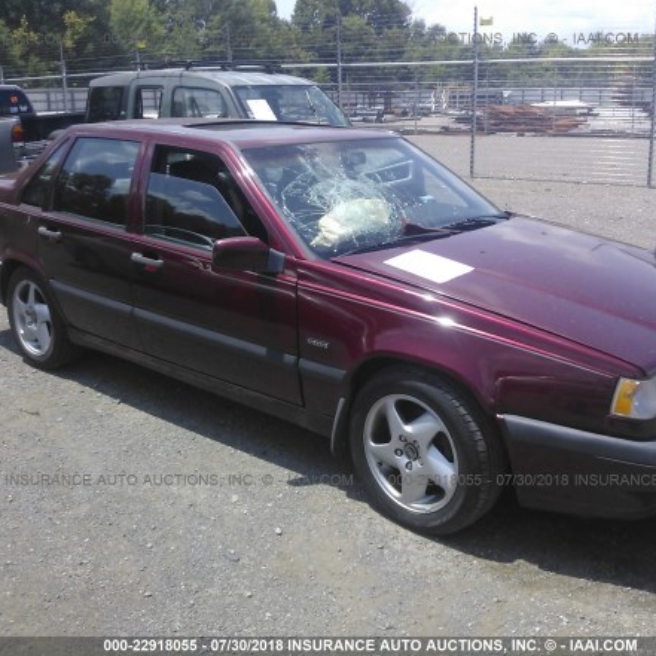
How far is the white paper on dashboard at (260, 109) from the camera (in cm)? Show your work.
Endpoints: (246, 100), (278, 119)
Physical size ≈ 39.9 cm
Size in the image = √((278 − 246)² + (119 − 100)²) = 37 px
Focal length ≈ 820 px
Distance from the camera = focal length × physical size / size in the image = 820 × 39.9 / 37 = 884.3 cm
